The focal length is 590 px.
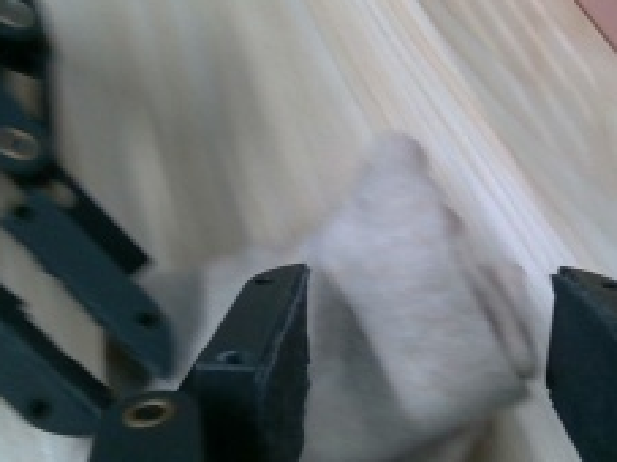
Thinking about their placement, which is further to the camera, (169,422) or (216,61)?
(216,61)

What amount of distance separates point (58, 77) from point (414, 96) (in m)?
0.118

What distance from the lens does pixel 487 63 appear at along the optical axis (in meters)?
0.171

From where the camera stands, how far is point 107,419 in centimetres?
6.2

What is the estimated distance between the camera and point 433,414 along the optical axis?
0.315 ft

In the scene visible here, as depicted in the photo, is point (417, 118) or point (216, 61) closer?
point (417, 118)

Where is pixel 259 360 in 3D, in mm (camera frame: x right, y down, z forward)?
(-5, 15, 67)

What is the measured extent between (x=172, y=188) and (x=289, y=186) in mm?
34

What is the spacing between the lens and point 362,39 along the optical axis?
0.185m

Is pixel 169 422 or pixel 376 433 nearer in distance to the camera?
pixel 169 422

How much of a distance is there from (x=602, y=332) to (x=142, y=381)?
0.108 m

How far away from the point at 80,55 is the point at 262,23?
63 millimetres

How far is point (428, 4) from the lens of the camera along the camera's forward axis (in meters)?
0.187

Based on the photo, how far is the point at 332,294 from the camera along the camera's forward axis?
0.096 m

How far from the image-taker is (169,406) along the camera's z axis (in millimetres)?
64

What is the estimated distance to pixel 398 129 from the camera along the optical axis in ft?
0.546

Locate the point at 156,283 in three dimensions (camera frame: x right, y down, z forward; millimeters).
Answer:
(-39, 14, 158)
